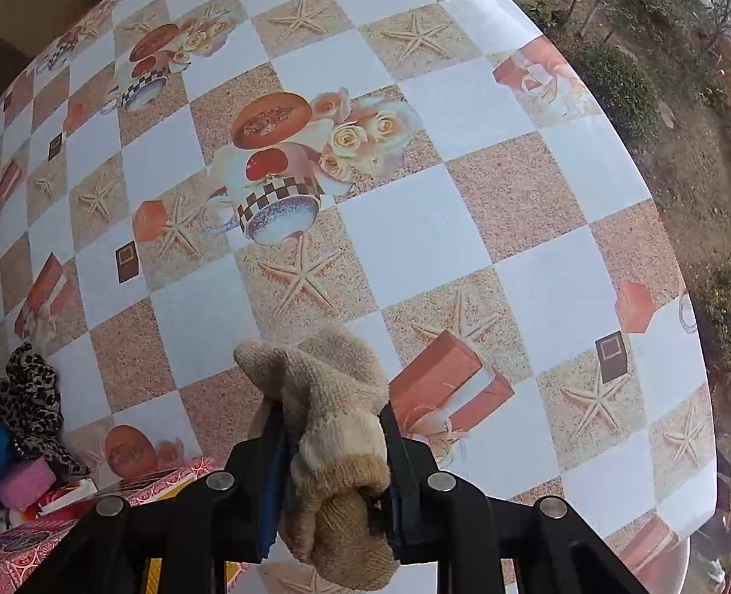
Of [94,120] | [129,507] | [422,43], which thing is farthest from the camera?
[94,120]

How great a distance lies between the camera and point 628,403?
0.171 meters

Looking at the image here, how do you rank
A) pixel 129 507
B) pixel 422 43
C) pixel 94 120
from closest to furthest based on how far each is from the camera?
pixel 129 507 < pixel 422 43 < pixel 94 120

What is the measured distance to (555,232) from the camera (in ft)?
0.613

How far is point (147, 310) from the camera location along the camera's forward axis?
209 millimetres

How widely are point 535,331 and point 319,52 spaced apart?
0.224 meters

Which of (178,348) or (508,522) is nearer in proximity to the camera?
(508,522)

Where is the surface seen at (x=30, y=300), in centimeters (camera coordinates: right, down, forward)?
(-29.0, -0.2, 22.3)

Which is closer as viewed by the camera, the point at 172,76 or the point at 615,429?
the point at 615,429

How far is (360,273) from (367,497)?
0.132m

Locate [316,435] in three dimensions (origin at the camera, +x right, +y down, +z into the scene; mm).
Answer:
(-11, 32, 79)

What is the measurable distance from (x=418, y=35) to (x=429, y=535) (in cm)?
27.1

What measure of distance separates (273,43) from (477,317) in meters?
0.233

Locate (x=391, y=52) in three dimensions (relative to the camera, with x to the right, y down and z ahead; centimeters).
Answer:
(2.1, -16.3, 20.8)

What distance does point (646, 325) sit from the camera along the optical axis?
174 mm

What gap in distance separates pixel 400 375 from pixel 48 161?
1.182 ft

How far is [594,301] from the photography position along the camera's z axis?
0.180 metres

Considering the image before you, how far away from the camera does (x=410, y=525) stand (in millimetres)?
65

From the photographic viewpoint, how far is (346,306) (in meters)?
0.196

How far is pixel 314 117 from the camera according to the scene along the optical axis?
0.209m

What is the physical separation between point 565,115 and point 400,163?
0.116 m

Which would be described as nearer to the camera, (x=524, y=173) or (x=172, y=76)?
(x=524, y=173)

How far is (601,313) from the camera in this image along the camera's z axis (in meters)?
0.179
